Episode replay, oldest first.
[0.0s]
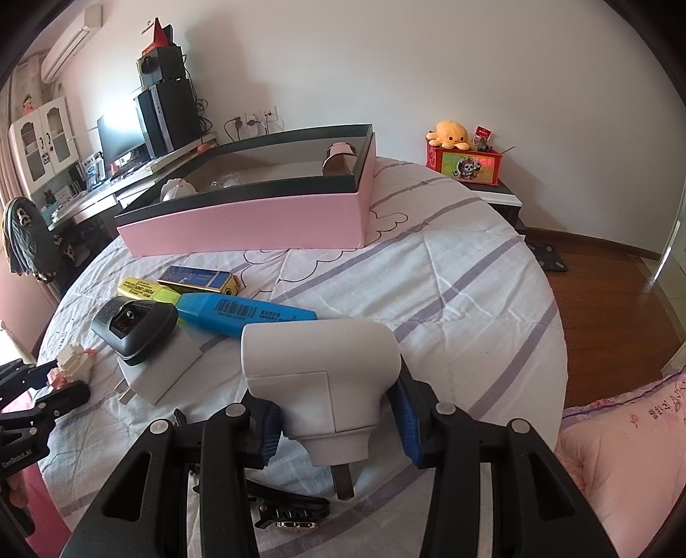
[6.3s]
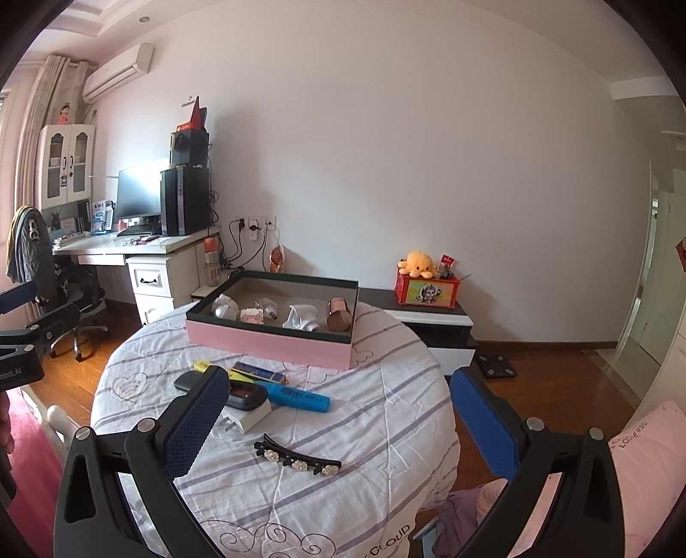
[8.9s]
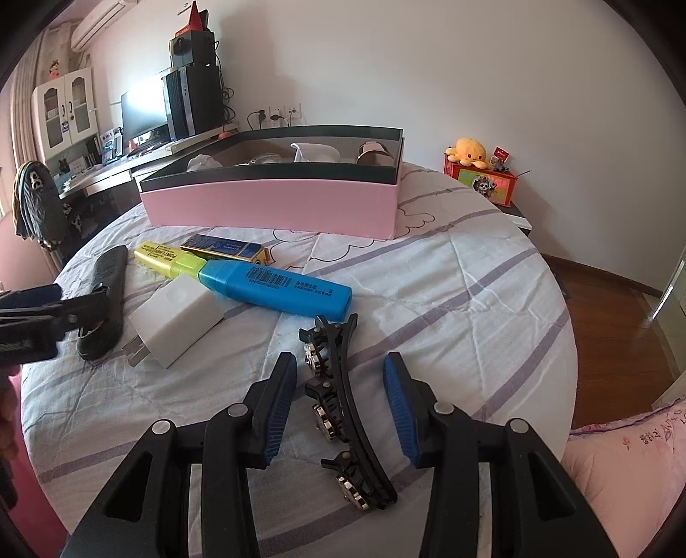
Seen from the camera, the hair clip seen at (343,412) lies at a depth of 9 centimeters.
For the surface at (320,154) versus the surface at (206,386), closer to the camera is the surface at (206,386).
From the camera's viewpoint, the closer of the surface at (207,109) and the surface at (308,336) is the surface at (308,336).
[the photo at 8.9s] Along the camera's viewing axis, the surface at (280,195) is 20 centimeters out.
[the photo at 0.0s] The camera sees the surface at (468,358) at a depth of 12 centimeters.
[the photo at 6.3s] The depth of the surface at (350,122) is 125 centimeters.
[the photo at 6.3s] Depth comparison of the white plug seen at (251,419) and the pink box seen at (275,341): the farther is the pink box.
